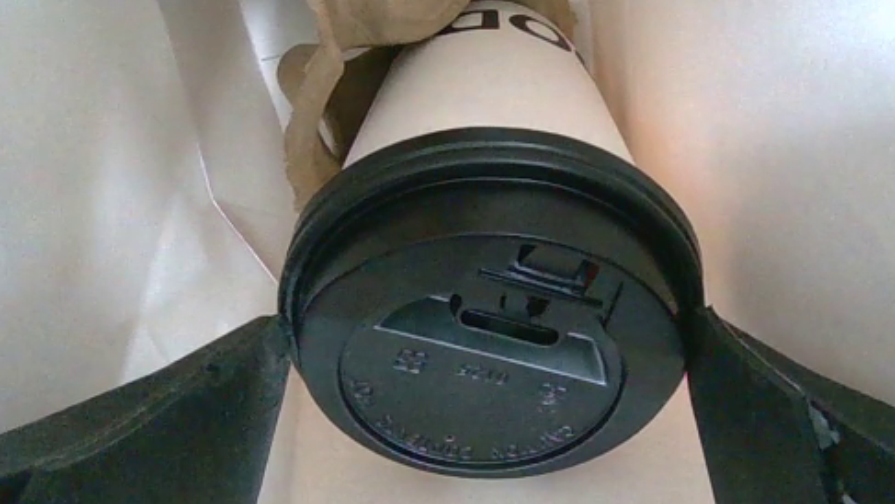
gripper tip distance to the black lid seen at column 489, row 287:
0.024 m.
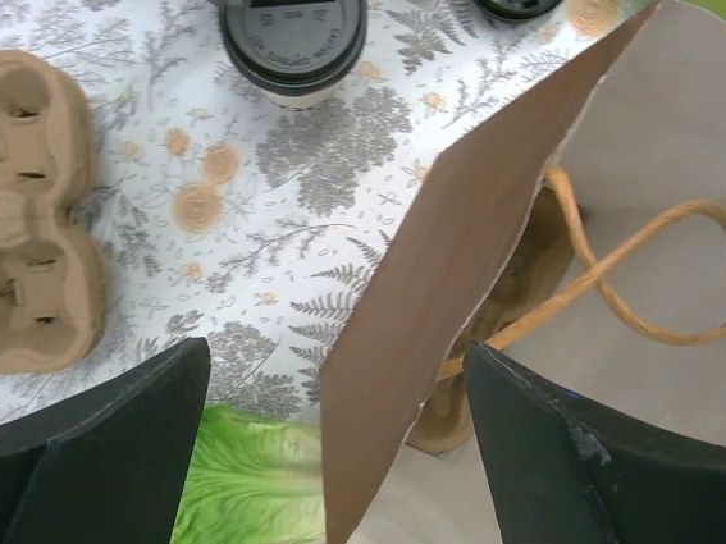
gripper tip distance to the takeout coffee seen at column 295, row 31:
0.221 m.
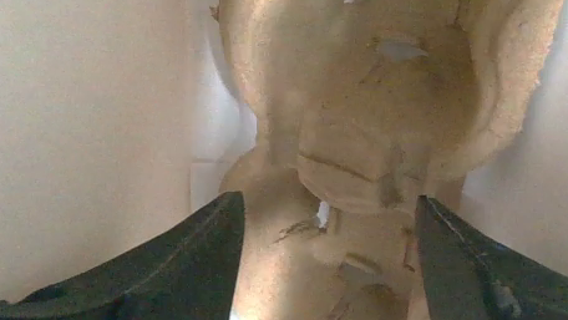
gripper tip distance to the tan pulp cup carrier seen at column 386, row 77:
0.042 m.
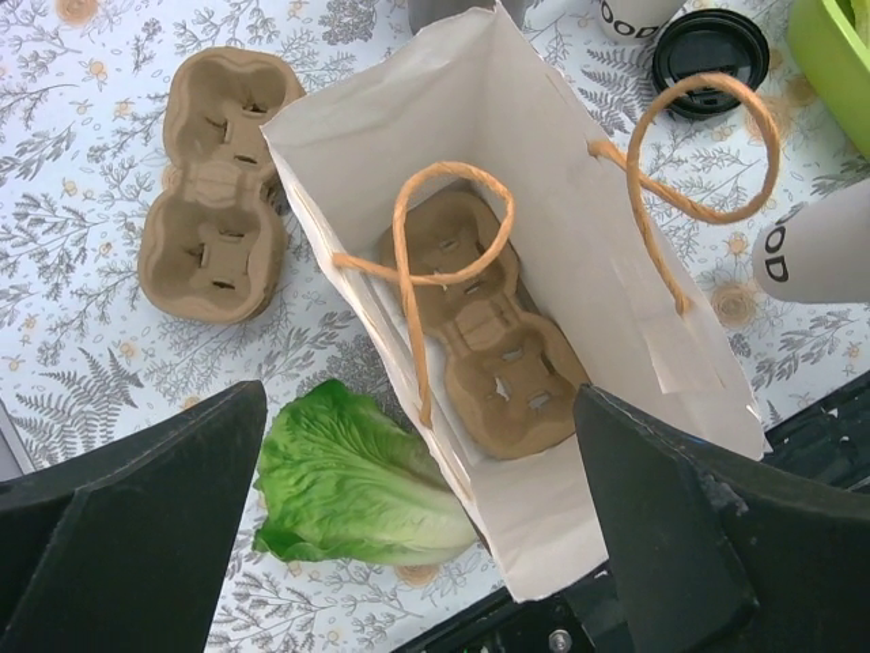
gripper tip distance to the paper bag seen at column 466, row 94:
0.184 m.
